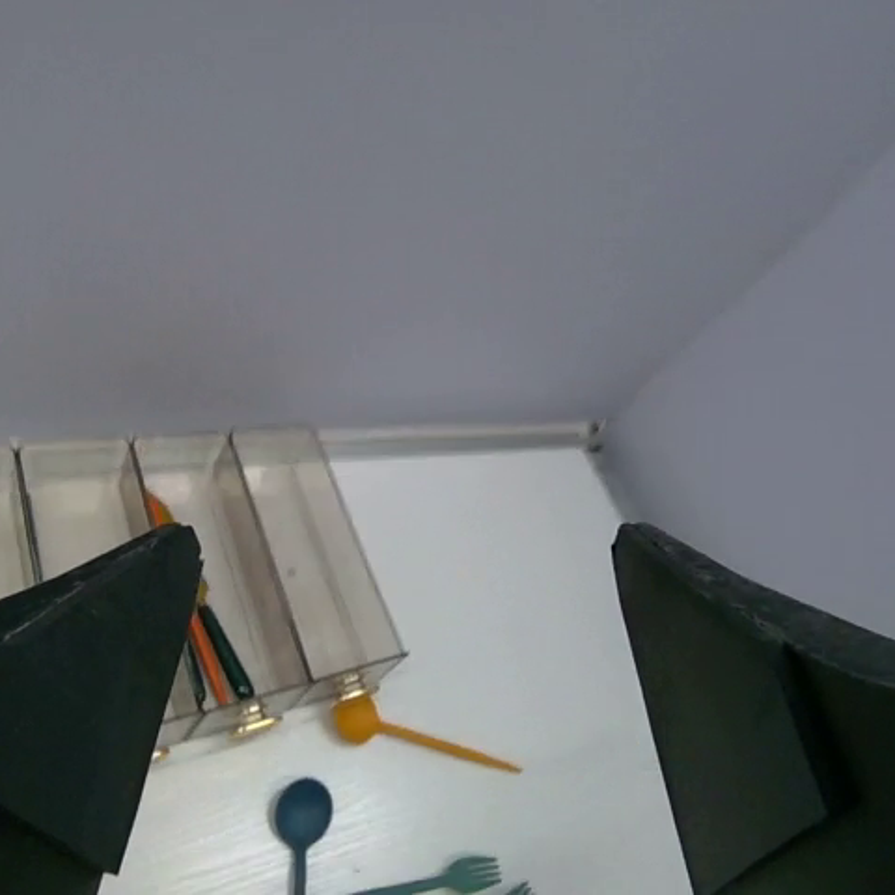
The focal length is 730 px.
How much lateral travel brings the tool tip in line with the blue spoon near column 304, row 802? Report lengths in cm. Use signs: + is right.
-8.3
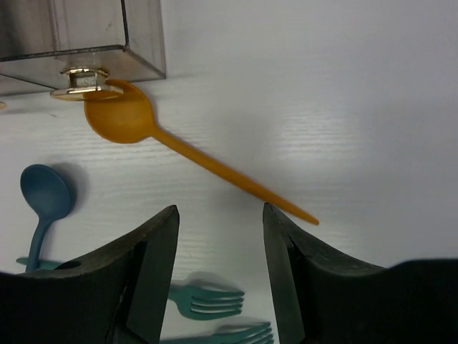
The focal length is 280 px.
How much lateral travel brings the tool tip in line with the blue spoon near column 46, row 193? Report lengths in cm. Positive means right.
-12.5
